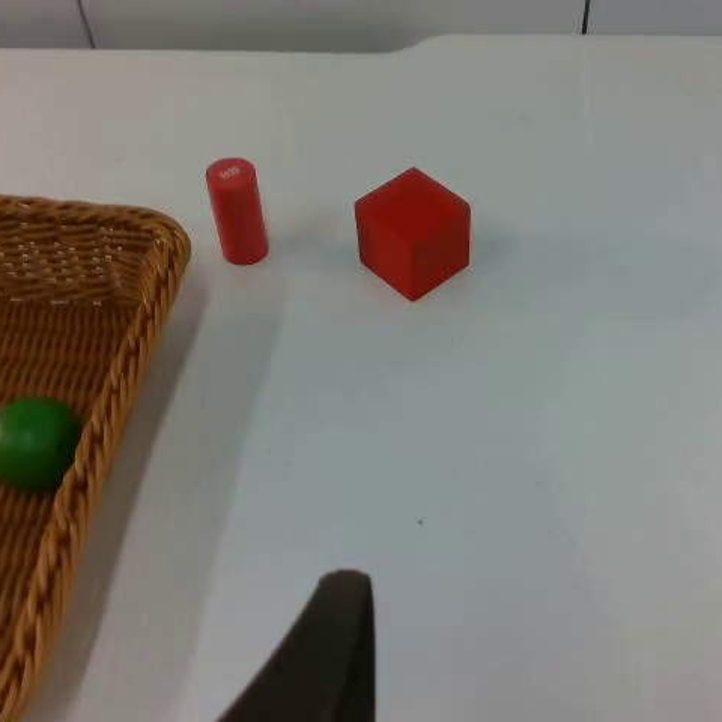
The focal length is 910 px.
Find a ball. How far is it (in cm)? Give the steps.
Pixel: (33, 439)
Endpoints: (16, 488), (46, 397)
Size in pixels = √((46 − 16)² + (488 − 397)²) = 96 px
Physical size ≈ 4.5 cm
Depth = focal length × physical size ÷ size in pixels = 910 × 4.5 ÷ 96 = 42.7 cm
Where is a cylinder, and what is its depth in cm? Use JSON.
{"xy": [238, 211], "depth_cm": 54.3}
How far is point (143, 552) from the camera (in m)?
0.439
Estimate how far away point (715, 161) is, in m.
0.629
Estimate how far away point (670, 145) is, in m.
0.643
